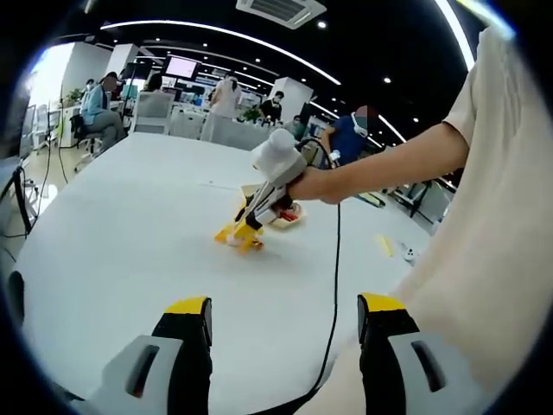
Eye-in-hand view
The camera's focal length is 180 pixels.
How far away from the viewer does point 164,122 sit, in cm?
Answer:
152.4cm
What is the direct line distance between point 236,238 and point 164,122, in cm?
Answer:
196.8cm
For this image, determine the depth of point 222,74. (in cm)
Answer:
488.5cm
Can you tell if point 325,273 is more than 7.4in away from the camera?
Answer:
yes
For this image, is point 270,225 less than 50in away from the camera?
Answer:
yes
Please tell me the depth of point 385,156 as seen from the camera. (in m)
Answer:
0.233m
